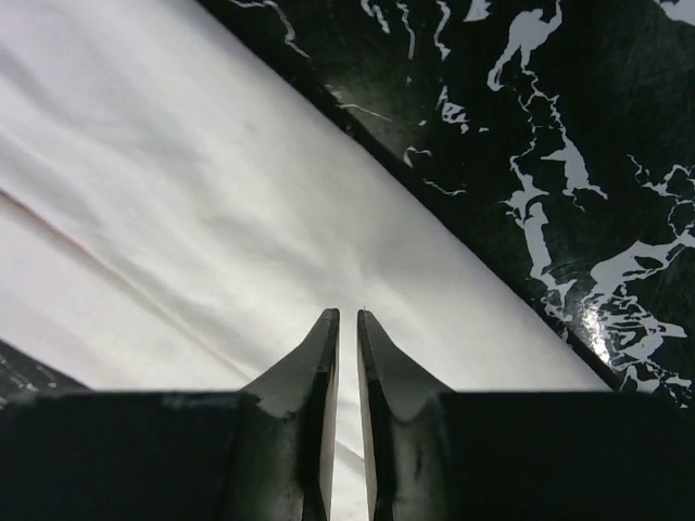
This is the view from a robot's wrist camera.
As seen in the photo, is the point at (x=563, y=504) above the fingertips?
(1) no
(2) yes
1
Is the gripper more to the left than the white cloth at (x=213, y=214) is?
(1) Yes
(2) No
2
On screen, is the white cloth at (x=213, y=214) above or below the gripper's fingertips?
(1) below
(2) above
2
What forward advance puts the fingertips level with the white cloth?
22 mm.
